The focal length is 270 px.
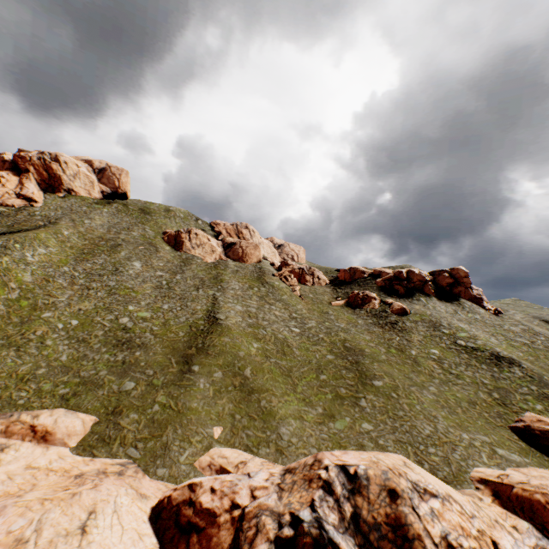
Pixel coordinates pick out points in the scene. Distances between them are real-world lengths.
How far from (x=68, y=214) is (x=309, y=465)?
72.9m

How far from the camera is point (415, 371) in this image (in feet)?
117

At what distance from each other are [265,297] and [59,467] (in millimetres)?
36668

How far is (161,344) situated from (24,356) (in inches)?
524

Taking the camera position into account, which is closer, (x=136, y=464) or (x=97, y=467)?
(x=97, y=467)

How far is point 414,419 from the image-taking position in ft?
87.8

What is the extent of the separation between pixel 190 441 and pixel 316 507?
498 inches

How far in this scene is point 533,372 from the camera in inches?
1420

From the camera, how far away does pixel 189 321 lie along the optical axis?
39.9m

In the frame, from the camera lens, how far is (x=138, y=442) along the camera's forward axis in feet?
70.6

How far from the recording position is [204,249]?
2648 inches

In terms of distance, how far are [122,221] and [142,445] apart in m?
62.0

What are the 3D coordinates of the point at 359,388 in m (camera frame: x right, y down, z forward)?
(9.63, 12.82, 30.97)

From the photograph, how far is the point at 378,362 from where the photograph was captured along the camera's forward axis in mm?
36250

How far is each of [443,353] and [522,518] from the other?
79.4ft

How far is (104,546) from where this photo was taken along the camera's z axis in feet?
39.2

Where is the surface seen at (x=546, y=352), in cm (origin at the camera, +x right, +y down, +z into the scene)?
(4251, 1212, 4284)

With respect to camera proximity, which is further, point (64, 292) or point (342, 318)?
point (342, 318)

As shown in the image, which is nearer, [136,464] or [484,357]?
[136,464]

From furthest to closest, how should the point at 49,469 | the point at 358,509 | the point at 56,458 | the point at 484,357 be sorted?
1. the point at 484,357
2. the point at 56,458
3. the point at 49,469
4. the point at 358,509

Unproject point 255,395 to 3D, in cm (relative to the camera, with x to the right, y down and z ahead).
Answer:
(-196, 1233, 2789)

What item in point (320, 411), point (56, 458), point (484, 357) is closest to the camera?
point (56, 458)

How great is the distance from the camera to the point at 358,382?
32.0 meters
